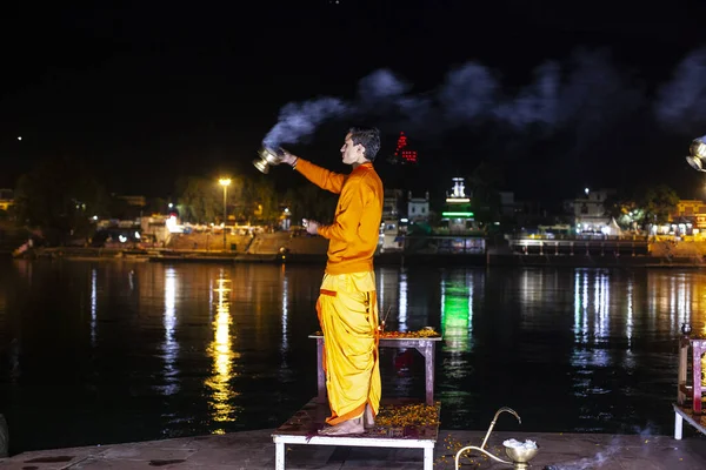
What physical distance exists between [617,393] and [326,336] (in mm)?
8509

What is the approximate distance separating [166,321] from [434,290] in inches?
688

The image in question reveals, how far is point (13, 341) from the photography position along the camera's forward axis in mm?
18938

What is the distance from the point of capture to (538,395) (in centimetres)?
1368

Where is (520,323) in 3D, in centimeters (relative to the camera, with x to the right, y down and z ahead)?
(527, 279, 2506)

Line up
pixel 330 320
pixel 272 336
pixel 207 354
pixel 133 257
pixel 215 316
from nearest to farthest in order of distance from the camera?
pixel 330 320 → pixel 207 354 → pixel 272 336 → pixel 215 316 → pixel 133 257

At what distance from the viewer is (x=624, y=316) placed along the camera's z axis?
89.1 ft

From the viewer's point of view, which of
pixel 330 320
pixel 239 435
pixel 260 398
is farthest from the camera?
pixel 260 398

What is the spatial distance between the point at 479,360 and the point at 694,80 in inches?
367

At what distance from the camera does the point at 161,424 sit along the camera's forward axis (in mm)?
11383

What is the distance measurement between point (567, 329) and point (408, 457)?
16702 millimetres

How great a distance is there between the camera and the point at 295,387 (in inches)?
565

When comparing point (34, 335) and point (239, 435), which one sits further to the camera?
point (34, 335)

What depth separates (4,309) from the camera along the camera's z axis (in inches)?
1077

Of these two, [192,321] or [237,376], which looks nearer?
[237,376]

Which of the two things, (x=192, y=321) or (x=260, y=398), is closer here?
(x=260, y=398)

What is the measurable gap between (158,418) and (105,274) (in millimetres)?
39758

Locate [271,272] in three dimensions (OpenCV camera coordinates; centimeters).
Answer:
(-567, 257, 5528)

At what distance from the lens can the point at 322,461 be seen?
752 cm

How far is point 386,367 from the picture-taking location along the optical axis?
16.6 metres

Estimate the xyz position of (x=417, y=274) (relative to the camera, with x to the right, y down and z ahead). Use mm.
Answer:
(4400, 2705, 54750)

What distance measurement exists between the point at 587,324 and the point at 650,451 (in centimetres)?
1746

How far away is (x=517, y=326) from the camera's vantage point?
24.4 m
